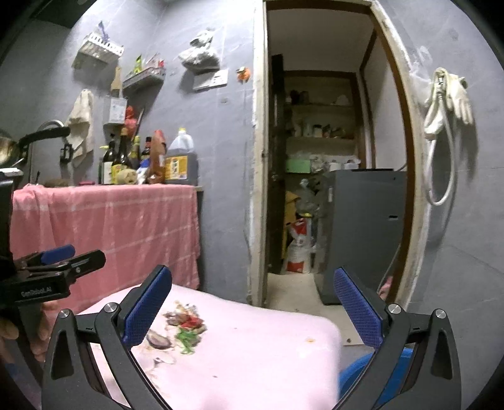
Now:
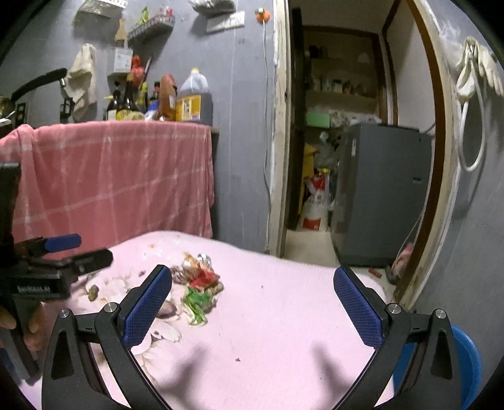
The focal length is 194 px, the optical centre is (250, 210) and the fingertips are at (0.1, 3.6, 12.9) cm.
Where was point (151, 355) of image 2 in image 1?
[155, 372]
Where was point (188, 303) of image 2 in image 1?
[180, 338]
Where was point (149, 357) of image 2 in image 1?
[153, 373]
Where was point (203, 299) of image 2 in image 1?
[190, 336]
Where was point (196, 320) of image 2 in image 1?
[186, 351]
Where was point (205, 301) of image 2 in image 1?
[192, 337]
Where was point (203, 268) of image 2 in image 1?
[190, 314]
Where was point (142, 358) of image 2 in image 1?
[149, 374]
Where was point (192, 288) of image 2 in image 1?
[182, 328]
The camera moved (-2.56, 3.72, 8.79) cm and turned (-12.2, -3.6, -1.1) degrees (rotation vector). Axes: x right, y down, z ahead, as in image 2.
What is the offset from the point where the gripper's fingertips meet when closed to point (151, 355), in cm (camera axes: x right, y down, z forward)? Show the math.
Same point in image 1: (155, 372)
Lens distortion: too large to triangulate
Estimated depth ≈ 12.3 cm
Right of the camera ≈ -9.0 cm
Down from the camera ≈ 13.3 cm
From the fingertips = (right, down, depth) − fingertips = (-9.0, 13.3, 12.3) − (0.1, 3.6, 12.9) = (-9.1, 9.7, -0.6) cm
Between the fingers? no
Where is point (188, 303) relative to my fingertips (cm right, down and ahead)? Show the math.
Same point in image 1: (180, 338)
Lens distortion: too large to triangulate
Estimated depth ≈ 19.1 cm
Right of the camera ≈ -6.9 cm
Down from the camera ≈ 10.3 cm
From the fingertips = (right, down, depth) − fingertips = (-6.9, 10.3, 19.1) − (0.1, 3.6, 12.9) = (-7.0, 6.7, 6.2) cm
Between the fingers? no
